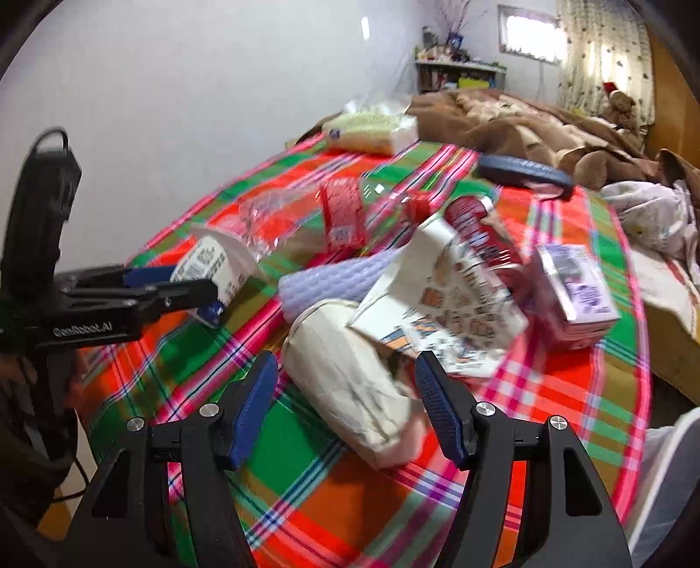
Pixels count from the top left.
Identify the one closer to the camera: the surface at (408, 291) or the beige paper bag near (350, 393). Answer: the beige paper bag near (350, 393)
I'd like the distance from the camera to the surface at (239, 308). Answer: approx. 20.3 cm
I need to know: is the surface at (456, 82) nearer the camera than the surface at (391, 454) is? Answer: no
